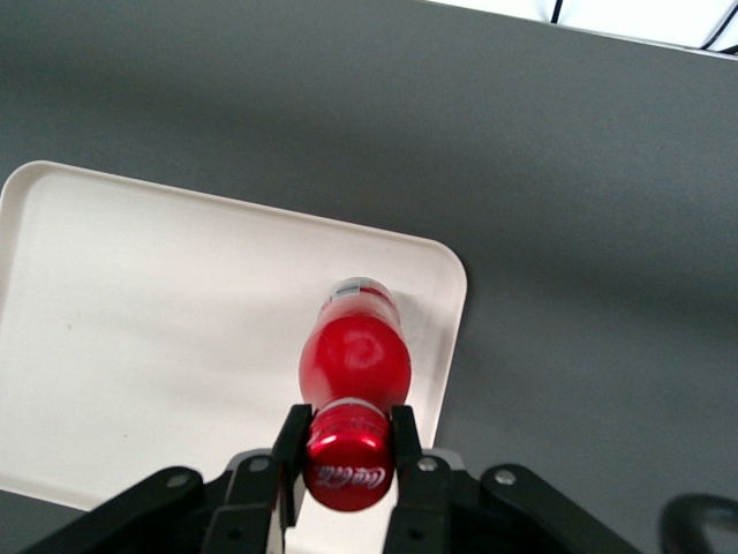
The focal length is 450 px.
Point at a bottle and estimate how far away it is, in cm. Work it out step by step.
Position in the image: (354, 360)
Edge pixels: (302, 394), (406, 394)
Size in the image = 406 − 302 = 104 px
True size ≈ 4.1 cm
Distance from the camera = focal length × true size ÷ size in the image = 450 × 4.1 ÷ 104 = 17.7 cm
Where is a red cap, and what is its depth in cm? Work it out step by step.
Position in the image: (349, 468)
Edge pixels: (349, 398), (349, 510)
Size in the image = 510 − 398 = 112 px
True size ≈ 3.1 cm
Distance from the camera = focal length × true size ÷ size in the image = 450 × 3.1 ÷ 112 = 12.5 cm
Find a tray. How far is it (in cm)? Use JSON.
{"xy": [159, 305], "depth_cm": 35.9}
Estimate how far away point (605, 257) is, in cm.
34.4
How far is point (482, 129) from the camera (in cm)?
34.9
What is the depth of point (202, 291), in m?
0.357
